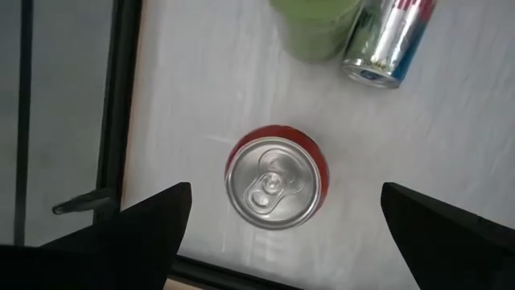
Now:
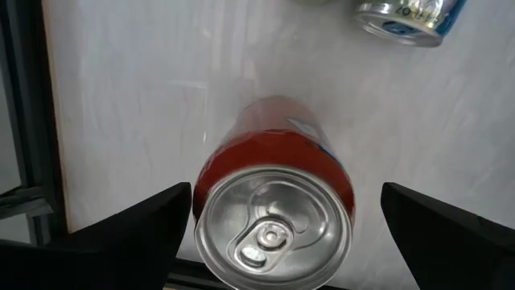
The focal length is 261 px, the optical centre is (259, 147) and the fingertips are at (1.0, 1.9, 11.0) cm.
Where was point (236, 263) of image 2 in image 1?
[247, 206]
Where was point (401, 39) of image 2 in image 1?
[374, 84]
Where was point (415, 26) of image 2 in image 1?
[379, 73]
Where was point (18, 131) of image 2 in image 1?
[104, 146]
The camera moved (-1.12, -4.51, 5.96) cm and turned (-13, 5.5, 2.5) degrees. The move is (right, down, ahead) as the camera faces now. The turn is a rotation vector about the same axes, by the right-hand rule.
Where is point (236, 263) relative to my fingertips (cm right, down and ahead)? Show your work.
In image 1: (247, 206)
Lens distortion: small
With the camera's turn undone = (247, 206) rotated by (13, -5.5, -2.5) degrees = (223, 147)
Parallax in y = 147 - 263 = -116 px
Pixels from centre = 147 - 147 = 0 px
Depth = (focal length * move down - pixels from centre * move ahead) / parallax = (261 * (-4.51) - 0 * 5.96) / (-116) = (-1177.11 - 0) / (-116) = -1177.11 / (-116) = 10.1 cm
Right of the camera = (x - centre x) * depth / focal length = (236 - 259) * 10.1 / 261 = -0.9 cm
Down from the camera = (y - centre y) * depth / focal length = (263 - 147) * 10.1 / 261 = 4.5 cm
From the fingertips = (right, down, depth) - fingertips = (-0.9, 4.5, 10.1) - (1.0, 1.9, 11.0) = (-1.9, 2.6, -0.9) cm
Would closing now pinch that exact spot? no
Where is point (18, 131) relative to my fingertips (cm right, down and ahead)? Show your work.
In image 1: (104, 146)
Lens distortion: small
With the camera's turn undone = (104, 146) rotated by (13, -5.5, -2.5) degrees = (62, 92)
Parallax in x = 62 - 18 = 44 px
Pixels from centre = 62 - 259 = -197 px
Depth = (focal length * move right - pixels from centre * move ahead) / parallax = (261 * (-1.12) - (-197) * 5.96) / 44 = (-292.32 - (-1174.12)) / 44 = 881.8 / 44 = 20.0 cm
Right of the camera ~ -18.7 cm
Down from the camera ~ -1.2 cm
From the fingertips = (right, down, depth) - fingertips = (-18.7, -1.2, 20.0) - (1.0, 1.9, 11.0) = (-19.7, -3.1, 9.0) cm
Would closing now pinch that exact spot? no
